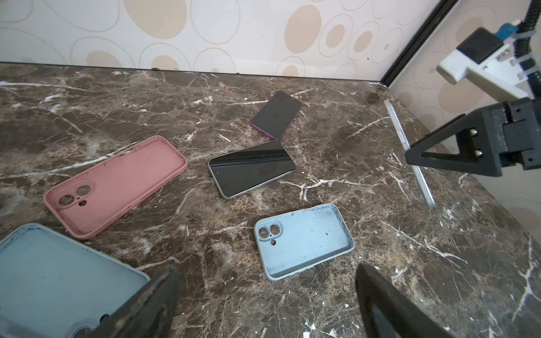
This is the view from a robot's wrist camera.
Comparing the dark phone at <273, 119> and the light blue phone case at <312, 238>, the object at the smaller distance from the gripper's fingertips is the light blue phone case.
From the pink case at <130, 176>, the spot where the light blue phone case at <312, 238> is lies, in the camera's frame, 257 millimeters right, 88 millimeters down and 25 millimeters forward.
